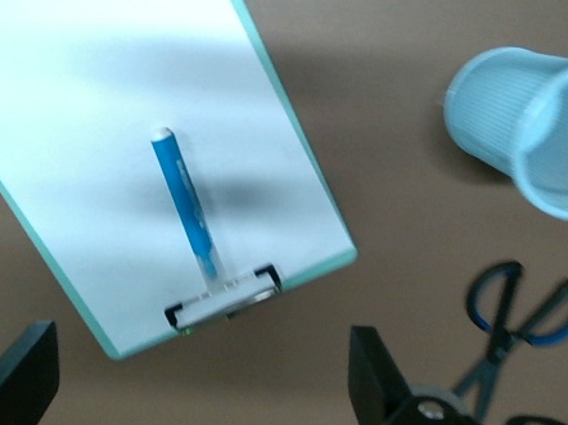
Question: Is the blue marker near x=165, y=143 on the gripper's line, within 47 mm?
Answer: No.

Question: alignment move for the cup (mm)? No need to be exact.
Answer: Roughly 237 mm right and 62 mm up.

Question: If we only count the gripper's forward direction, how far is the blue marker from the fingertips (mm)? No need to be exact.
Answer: Close to 189 mm.

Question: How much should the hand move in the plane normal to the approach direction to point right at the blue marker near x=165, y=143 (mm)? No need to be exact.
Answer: Shift 40 mm left and 48 mm up.

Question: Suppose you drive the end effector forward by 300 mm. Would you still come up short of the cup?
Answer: No.

